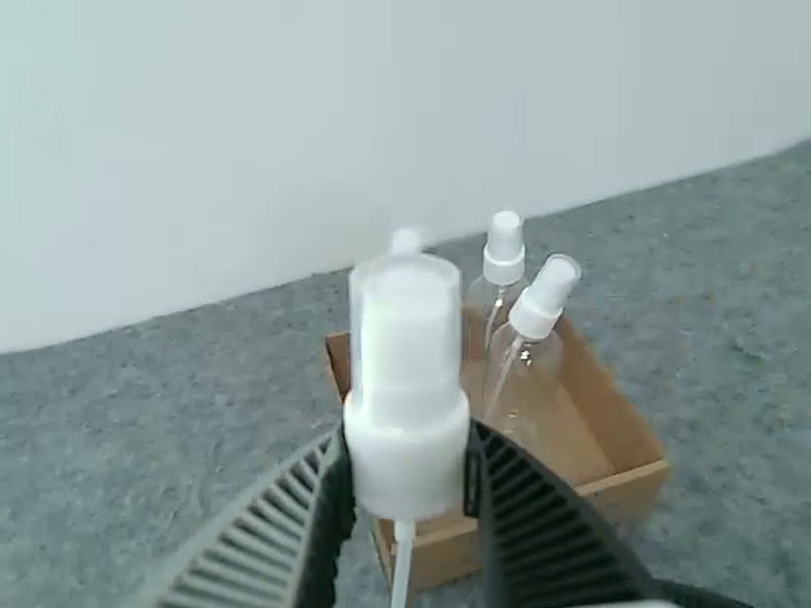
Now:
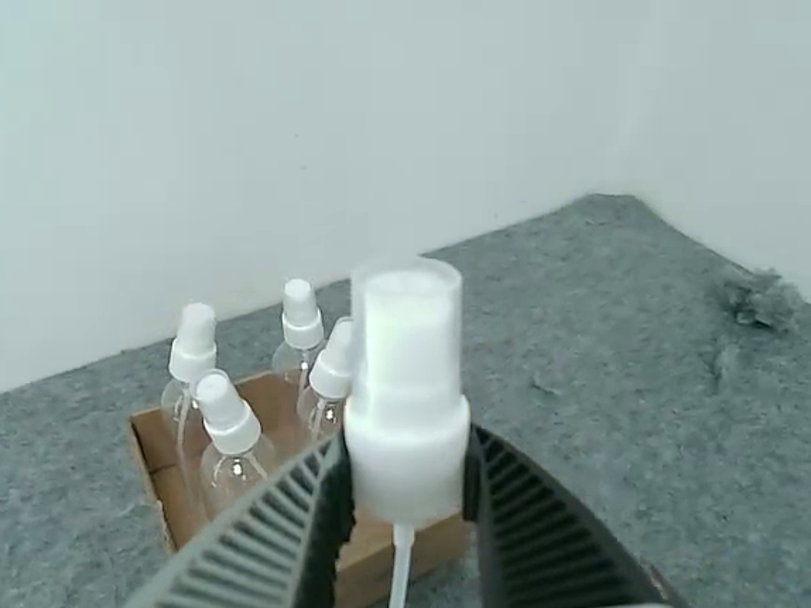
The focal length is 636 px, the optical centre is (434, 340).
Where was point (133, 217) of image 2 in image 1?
[335, 142]
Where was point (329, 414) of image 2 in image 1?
[524, 355]
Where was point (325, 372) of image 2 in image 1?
[528, 310]
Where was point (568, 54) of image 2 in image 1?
out of view
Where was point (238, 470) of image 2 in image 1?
hidden
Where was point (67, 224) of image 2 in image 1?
[276, 146]
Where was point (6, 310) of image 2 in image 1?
[219, 227]
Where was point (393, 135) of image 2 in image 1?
[600, 60]
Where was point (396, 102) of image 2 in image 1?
[608, 23]
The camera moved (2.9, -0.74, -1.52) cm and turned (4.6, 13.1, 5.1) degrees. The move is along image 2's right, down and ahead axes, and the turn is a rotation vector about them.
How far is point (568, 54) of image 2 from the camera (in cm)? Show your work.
In image 1: out of view, so can't triangulate
Depth ≈ 63.8 cm
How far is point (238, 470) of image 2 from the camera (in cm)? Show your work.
In image 1: hidden, so can't triangulate
Depth ≈ 32.4 cm
